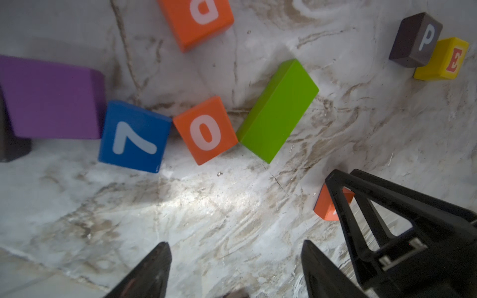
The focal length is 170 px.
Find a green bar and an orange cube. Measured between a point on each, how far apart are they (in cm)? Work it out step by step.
Green bar: pixel (277, 111), depth ≈ 11.0 cm
Orange cube: pixel (196, 20), depth ≈ 8.0 cm
Offset across the image ≈ 5.8 cm
Depth offset = 11.0 - 8.0 = 3.0 cm
Total distance = √(offset across the image² + depth offset²) = √(5.8² + 3.0²) = 6.5 cm
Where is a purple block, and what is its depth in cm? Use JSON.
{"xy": [51, 98], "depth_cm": 7.1}
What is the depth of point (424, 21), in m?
0.130
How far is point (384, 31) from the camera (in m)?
0.138
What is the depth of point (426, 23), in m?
0.131
